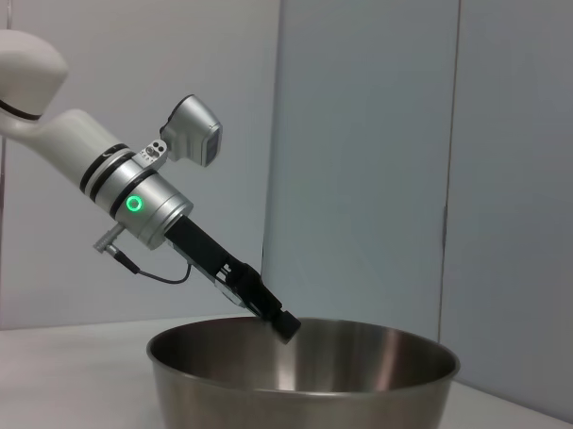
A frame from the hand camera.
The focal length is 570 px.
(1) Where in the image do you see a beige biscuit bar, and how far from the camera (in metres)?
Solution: I can't find the beige biscuit bar in this picture.
(2) Give a pixel on the whole bowl, and its distance along the optical axis in metres.
Solution: (300, 378), 0.523 m
